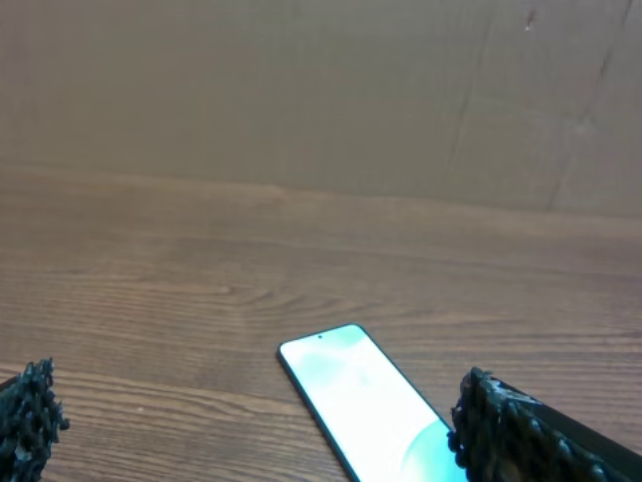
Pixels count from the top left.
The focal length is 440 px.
For the fingers to line up with the phone at (x=384, y=427), the hand should shift 79 mm right.
To line up on the phone at (x=384, y=427), the camera view shows the gripper should go down.
Along where the gripper points, the separation between its tips and the phone at (x=384, y=427) is 126 mm.
